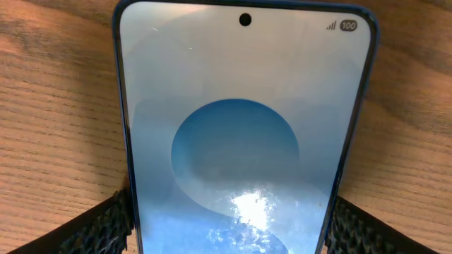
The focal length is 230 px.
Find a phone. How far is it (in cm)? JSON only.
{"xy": [244, 70], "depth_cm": 6.7}
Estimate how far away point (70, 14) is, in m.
0.070
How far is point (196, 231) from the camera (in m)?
0.088
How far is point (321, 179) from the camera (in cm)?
8.0
